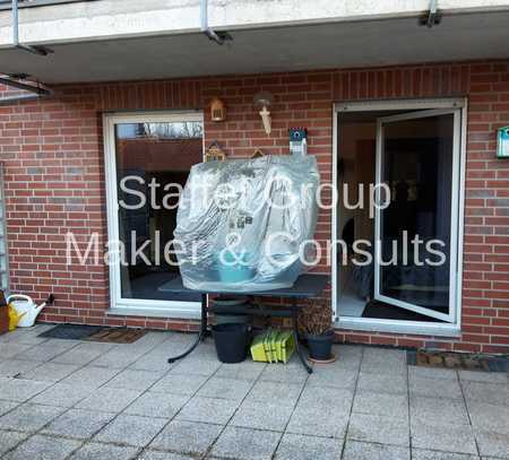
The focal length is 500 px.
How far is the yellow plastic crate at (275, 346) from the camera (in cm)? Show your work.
Edges: (250, 346), (294, 346)
Actual size: about 36.0 cm
Apparent size = 294 - 250 = 44 px
Depth = focal length * actual size / apparent size = 500 * 36.0 / 44 = 409.1 cm
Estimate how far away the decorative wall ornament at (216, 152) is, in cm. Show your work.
Edges: (204, 155), (226, 155)
Actual size: about 19.9 cm
Apparent size = 226 - 204 = 22 px
Depth = focal length * actual size / apparent size = 500 * 19.9 / 22 = 452.3 cm
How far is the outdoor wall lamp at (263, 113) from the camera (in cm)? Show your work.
Edges: (267, 91), (267, 135)
Actual size: about 37.6 cm
Apparent size = 135 - 91 = 44 px
Depth = focal length * actual size / apparent size = 500 * 37.6 / 44 = 427.3 cm
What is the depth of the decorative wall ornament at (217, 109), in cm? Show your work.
Edges: (217, 97), (217, 122)
Actual size: about 21.5 cm
Apparent size = 122 - 97 = 25 px
Depth = focal length * actual size / apparent size = 500 * 21.5 / 25 = 430.0 cm
